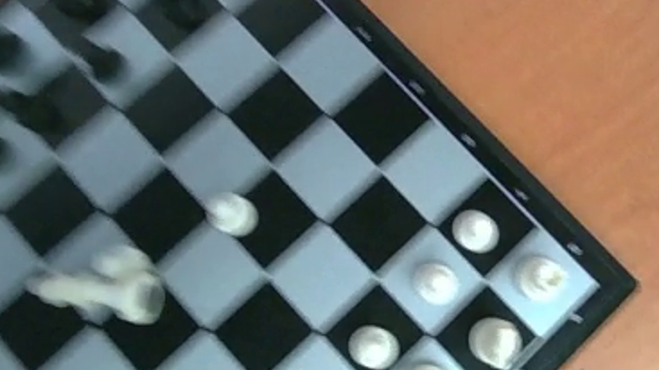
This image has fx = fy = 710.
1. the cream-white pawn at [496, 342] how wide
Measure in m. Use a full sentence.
Side to side, the width of the cream-white pawn at [496, 342] is about 0.020m.
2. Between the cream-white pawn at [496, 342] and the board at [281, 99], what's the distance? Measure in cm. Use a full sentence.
Taking depth into account, the cream-white pawn at [496, 342] and the board at [281, 99] are 13.4cm apart.
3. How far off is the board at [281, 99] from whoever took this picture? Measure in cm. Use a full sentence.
The board at [281, 99] has a depth from the camera of 30.0cm.
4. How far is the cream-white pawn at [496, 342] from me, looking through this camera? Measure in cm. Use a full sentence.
Measured from the camera, the cream-white pawn at [496, 342] is 27.7cm away.
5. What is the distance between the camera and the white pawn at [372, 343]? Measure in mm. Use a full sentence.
Along the camera's viewing axis, the white pawn at [372, 343] is 276mm out.
